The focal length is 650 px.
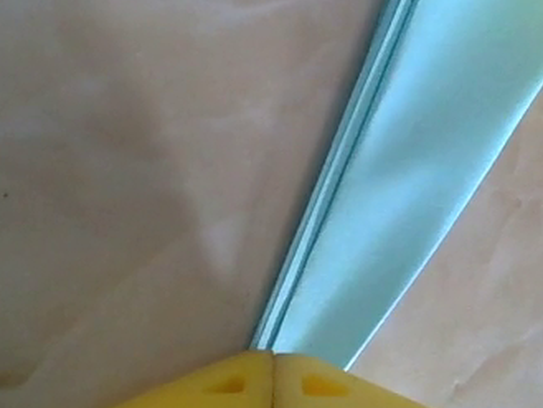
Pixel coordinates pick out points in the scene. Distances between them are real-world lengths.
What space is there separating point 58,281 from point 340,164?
0.147 feet

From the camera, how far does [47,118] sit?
74 mm

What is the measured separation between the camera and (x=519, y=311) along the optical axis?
133mm

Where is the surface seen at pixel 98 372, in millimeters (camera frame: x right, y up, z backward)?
(-22, -21, -83)

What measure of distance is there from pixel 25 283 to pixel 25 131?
0.058 ft

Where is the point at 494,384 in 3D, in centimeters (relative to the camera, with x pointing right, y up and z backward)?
(4.4, -3.6, -13.2)

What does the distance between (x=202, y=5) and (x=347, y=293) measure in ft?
0.165

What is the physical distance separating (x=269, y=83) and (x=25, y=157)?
34 millimetres

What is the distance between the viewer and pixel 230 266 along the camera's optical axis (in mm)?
92

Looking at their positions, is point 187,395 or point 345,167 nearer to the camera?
point 187,395

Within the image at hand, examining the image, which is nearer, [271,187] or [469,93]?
[271,187]

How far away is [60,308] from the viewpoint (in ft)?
0.259

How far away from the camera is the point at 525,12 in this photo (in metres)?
0.119

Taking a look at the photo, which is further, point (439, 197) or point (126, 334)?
point (439, 197)

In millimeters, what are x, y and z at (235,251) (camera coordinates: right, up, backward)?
(-5, -7, -92)

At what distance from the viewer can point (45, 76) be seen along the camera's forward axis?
73 millimetres

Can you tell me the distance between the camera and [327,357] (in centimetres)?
10.5

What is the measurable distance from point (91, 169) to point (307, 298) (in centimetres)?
4.0

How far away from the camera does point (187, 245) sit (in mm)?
87

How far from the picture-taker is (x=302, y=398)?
0.078m
